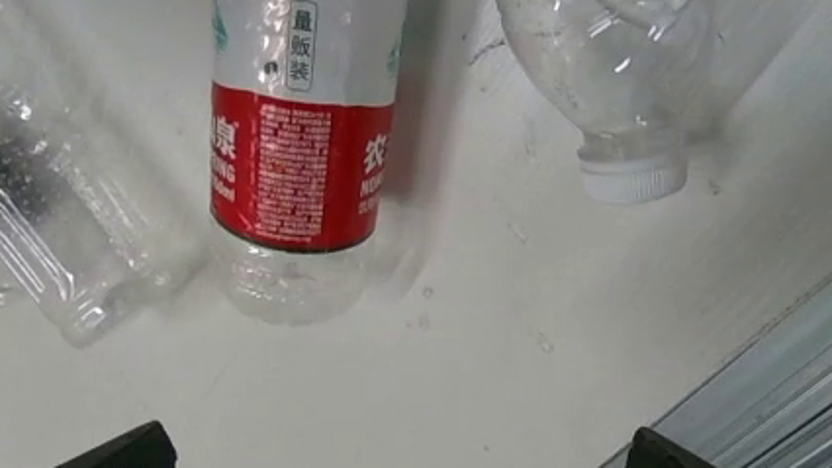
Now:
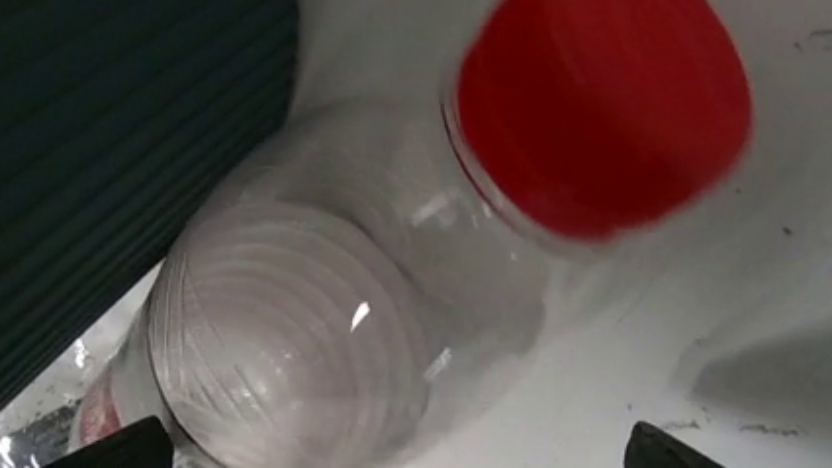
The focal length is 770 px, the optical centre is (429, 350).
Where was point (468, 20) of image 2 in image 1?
out of view
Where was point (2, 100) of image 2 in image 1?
out of view
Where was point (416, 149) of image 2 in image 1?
out of view
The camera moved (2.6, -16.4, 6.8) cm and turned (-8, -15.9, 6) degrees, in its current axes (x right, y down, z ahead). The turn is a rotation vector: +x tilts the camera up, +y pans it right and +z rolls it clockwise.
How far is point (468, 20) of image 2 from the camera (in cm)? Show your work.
In image 1: out of view, so can't triangulate
Depth by eye: about 12.7 cm
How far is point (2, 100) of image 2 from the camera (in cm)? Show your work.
In image 1: out of view, so can't triangulate
Depth by eye: about 9.8 cm
